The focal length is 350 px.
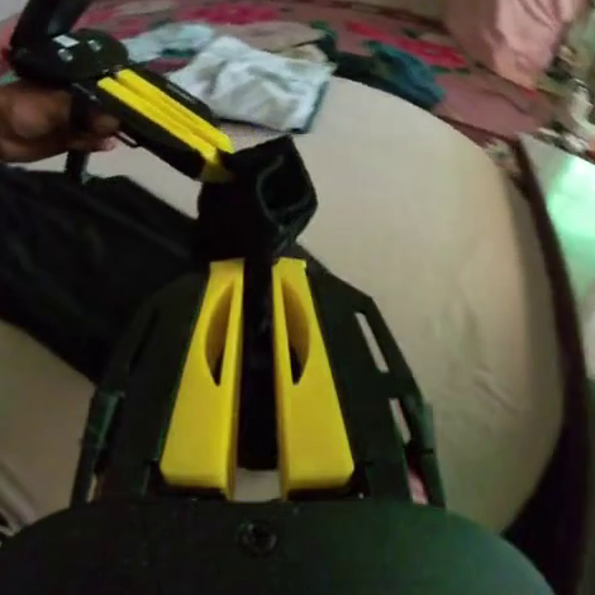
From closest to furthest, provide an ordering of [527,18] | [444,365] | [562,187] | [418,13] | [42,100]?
1. [42,100]
2. [444,365]
3. [562,187]
4. [527,18]
5. [418,13]

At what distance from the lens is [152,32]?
1018 millimetres

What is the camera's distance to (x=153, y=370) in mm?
78

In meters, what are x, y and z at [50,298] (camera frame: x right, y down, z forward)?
(-0.287, 0.005, 0.350)

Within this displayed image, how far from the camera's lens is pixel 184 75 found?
0.576 metres

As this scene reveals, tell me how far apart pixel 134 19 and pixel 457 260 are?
75.76 inches

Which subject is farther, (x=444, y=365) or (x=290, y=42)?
(x=290, y=42)

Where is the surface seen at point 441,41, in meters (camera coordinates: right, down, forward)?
(0.762, -1.250, 1.422)

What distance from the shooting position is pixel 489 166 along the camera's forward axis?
2.010 feet

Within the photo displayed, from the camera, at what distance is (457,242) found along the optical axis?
0.486 metres

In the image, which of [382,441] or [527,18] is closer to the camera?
[382,441]

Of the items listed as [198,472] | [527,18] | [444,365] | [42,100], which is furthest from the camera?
[527,18]

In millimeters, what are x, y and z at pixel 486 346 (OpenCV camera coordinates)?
(228, 61, 397)

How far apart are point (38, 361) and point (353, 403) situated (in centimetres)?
38.2

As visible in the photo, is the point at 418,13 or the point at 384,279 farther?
the point at 418,13

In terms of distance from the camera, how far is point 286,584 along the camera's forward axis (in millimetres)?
42

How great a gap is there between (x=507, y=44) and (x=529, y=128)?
23.37 inches

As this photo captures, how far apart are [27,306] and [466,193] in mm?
670

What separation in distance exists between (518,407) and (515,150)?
1.750 ft

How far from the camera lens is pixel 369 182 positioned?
1.758 feet

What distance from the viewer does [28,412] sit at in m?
0.289

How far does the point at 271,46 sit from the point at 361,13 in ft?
3.330

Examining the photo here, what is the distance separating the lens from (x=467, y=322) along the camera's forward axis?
41.3 cm
